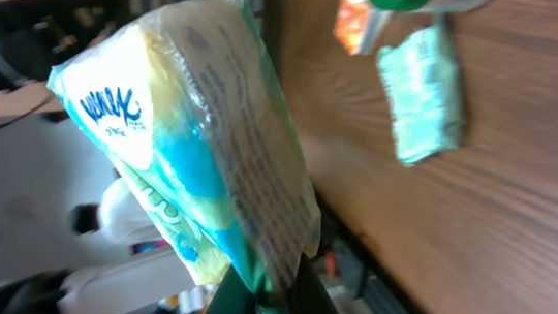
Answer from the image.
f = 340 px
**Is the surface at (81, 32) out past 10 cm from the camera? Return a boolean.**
True

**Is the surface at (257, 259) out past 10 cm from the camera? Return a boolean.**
False

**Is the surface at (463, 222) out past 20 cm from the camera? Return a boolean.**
True

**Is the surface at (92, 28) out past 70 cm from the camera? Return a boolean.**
False

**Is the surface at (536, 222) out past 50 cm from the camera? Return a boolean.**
False

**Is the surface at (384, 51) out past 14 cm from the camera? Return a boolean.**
True

